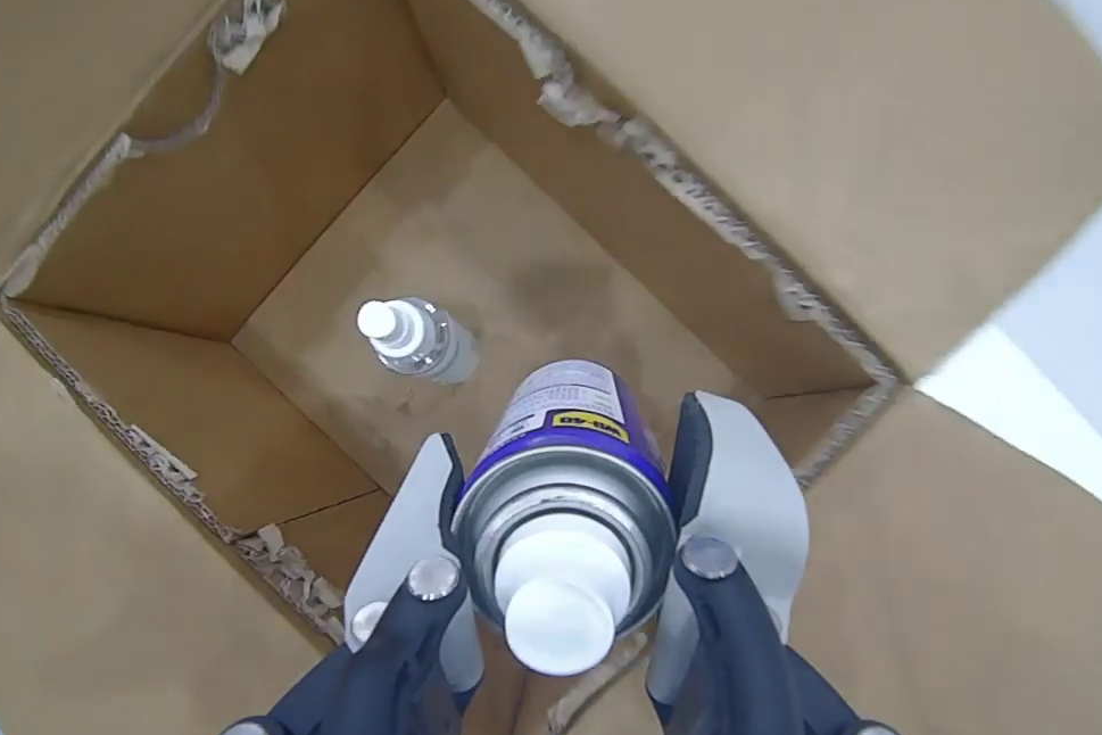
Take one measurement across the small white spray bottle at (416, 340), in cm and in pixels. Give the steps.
Real size ≈ 4.0 cm
Endpoints: (409, 376), (425, 300)
Size in pixels = sqrt((425 - 409)^2 + (376 - 300)^2) = 78 px
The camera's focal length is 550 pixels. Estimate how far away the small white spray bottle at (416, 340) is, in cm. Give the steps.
Distance = focal length * real size / size in pixels = 550 * 4.0 / 78 = 28.2 cm
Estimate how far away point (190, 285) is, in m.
0.31
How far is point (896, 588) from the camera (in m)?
0.18
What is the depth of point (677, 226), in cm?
24.0
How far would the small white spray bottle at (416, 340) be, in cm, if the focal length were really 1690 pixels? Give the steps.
Distance = focal length * real size / size in pixels = 1690 * 4.0 / 78 = 86.7 cm
